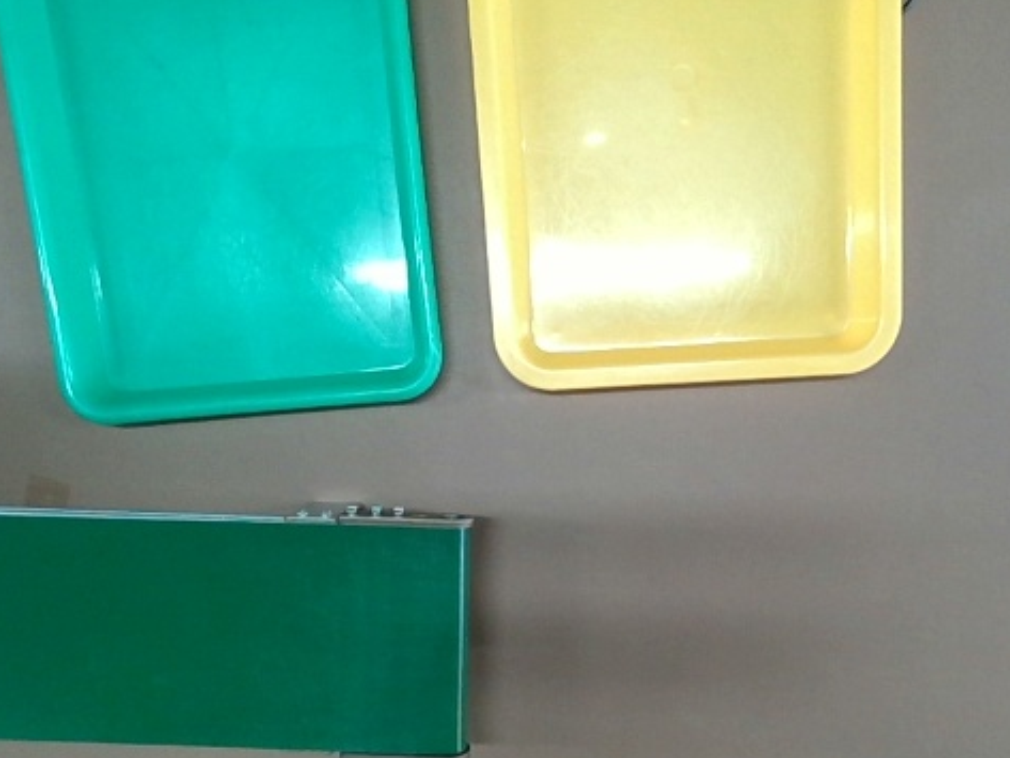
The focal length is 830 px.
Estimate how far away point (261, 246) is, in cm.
54.7
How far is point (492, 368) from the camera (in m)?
0.559
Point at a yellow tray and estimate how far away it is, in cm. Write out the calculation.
Position in the image: (688, 146)
Opposite edges: (485, 188), (900, 188)
Size in the image = 900 - 485 = 415 px
True size ≈ 26.3 cm
Distance from the camera = focal length × true size / size in the image = 830 × 26.3 / 415 = 52.6 cm
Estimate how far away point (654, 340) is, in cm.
55.9
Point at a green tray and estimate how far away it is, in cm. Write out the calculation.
Position in the image: (218, 137)
Opposite edges: (30, 211), (421, 171)
Size in the image = √((421 - 30)² + (211 - 171)²) = 393 px
True size ≈ 25.0 cm
Distance from the camera = focal length × true size / size in the image = 830 × 25.0 / 393 = 52.8 cm
